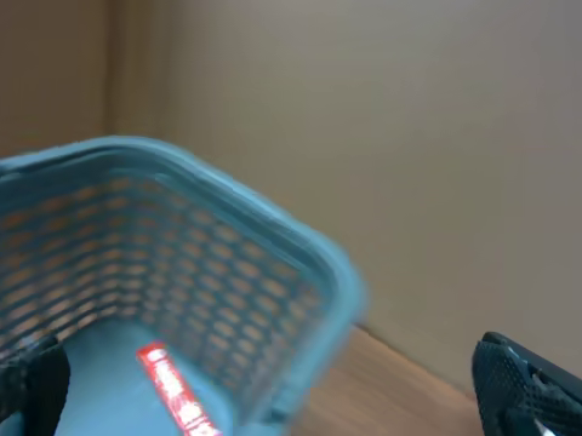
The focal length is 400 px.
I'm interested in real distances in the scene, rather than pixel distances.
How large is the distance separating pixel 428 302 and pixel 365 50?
1.235 feet

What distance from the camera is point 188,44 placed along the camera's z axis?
62.2 cm

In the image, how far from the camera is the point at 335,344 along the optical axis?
0.284m

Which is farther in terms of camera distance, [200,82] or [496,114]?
[200,82]

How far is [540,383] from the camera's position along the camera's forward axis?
7.6 centimetres

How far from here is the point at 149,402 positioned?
0.451 meters

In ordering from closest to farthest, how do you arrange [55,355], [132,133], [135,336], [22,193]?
[55,355] → [22,193] → [135,336] → [132,133]

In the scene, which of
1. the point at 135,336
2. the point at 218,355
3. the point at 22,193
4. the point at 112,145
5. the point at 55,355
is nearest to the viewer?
the point at 55,355

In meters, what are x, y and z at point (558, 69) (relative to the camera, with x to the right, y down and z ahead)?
(0.286, -0.159, 0.431)

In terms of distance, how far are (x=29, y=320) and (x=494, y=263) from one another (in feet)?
1.864

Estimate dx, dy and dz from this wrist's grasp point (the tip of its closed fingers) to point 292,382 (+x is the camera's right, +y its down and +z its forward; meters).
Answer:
(0.006, 0.069, 0.152)

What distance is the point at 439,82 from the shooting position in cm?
48.6

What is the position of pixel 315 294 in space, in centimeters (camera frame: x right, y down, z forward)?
(2.2, 7.1, 36.3)

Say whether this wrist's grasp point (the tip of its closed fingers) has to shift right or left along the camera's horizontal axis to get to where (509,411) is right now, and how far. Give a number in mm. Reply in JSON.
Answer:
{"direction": "right", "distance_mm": 50}

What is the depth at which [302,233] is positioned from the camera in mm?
368

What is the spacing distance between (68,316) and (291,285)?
0.273 meters

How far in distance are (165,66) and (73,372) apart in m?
0.488

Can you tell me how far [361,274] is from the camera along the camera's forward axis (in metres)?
0.643

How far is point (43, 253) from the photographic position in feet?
1.230

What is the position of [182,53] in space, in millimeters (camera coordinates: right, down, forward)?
(-177, -268, 634)

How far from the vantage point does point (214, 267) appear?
1.411 feet

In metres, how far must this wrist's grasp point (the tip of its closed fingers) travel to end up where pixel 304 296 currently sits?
0.281

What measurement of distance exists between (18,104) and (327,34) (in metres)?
0.428

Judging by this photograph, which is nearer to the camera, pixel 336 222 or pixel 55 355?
pixel 55 355

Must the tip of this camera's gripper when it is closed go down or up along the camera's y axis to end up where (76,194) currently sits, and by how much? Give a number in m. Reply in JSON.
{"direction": "up", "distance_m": 0.057}

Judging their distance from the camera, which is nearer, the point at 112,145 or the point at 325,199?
the point at 112,145

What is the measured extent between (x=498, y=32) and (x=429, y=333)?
43.1cm
